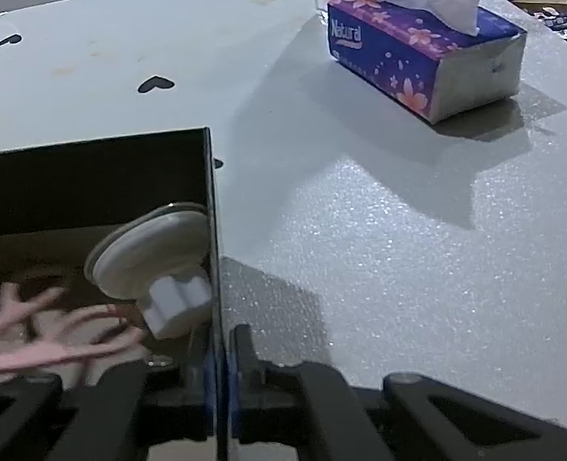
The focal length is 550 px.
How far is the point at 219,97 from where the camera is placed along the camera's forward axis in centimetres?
36.3

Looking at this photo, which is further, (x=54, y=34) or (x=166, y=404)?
(x=54, y=34)

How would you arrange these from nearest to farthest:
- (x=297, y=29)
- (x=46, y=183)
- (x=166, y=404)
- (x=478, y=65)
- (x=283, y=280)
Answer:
(x=166, y=404), (x=46, y=183), (x=283, y=280), (x=478, y=65), (x=297, y=29)

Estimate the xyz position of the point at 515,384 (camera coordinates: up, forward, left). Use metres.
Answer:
(-0.059, 0.193, -0.090)

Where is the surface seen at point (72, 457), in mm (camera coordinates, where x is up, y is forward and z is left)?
(-28, 59, 25)

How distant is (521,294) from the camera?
0.226 metres

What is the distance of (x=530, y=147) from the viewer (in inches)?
12.21

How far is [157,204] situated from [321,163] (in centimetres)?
11.0

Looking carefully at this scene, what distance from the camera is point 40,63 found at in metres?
0.429

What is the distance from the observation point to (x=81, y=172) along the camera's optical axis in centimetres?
21.1

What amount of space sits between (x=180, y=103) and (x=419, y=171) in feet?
0.547

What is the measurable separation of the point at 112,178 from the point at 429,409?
0.567 feet

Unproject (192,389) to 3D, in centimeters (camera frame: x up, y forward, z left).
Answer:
(-2.8, 9.4, 1.6)

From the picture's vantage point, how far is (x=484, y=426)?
7.0 centimetres

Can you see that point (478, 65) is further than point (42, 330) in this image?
Yes

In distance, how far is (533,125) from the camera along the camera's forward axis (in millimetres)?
329

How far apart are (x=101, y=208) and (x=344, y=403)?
0.171 m

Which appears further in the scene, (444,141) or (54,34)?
(54,34)

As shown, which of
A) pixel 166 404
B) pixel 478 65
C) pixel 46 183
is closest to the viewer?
pixel 166 404

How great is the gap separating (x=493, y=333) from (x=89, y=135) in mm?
265

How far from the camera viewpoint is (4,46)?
46.7cm

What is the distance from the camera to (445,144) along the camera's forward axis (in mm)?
314

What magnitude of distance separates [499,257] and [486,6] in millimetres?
350
